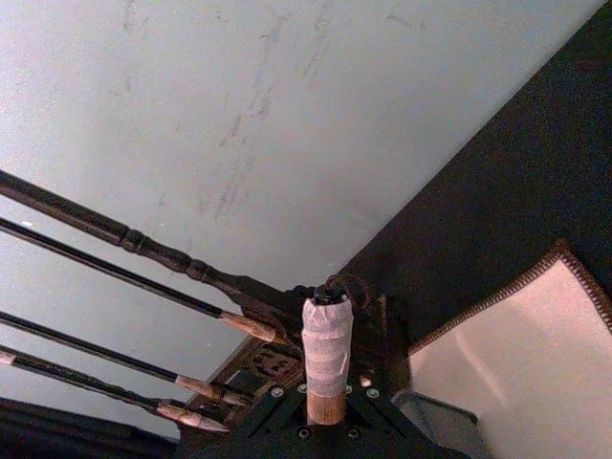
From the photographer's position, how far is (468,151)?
12.49 inches

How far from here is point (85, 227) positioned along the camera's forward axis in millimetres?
210

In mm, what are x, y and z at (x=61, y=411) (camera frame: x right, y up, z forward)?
(-602, -452, 927)

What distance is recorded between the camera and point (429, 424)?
0.173 m

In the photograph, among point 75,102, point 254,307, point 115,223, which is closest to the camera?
point 115,223

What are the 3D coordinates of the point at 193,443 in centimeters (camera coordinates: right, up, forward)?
(-11.7, -22.6, 39.6)

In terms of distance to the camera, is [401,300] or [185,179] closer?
[401,300]

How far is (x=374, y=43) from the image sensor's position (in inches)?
11.18

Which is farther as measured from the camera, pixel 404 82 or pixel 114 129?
pixel 114 129

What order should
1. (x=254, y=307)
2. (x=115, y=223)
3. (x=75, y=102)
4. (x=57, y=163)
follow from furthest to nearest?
(x=57, y=163), (x=75, y=102), (x=254, y=307), (x=115, y=223)

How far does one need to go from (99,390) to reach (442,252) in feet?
1.114

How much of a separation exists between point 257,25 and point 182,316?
437 millimetres

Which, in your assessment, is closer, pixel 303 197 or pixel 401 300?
pixel 401 300

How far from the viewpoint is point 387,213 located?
0.397m

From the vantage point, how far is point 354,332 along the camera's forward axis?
261mm

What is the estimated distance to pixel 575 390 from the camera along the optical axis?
0.163 metres

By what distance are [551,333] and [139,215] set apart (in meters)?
0.408

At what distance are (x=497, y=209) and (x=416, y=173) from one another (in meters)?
0.113

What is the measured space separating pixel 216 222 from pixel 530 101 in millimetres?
320

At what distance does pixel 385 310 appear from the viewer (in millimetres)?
288

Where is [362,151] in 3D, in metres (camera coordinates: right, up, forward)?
(0.055, 0.073, 0.349)

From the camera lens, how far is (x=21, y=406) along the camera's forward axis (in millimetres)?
903

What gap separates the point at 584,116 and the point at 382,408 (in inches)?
8.42
